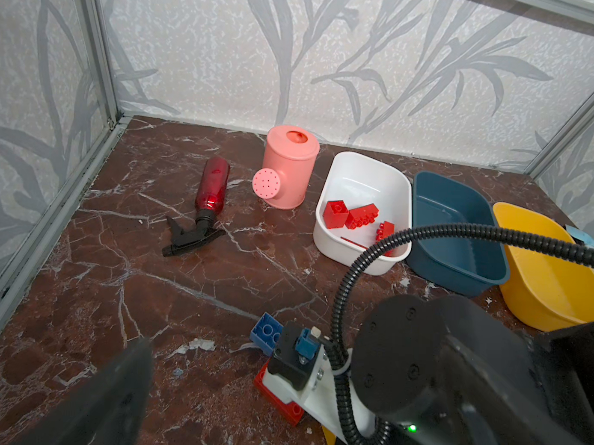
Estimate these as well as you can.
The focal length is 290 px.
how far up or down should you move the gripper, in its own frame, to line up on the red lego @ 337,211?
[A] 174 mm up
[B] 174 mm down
[B] 174 mm down

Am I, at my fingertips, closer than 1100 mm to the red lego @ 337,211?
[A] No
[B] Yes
[B] Yes

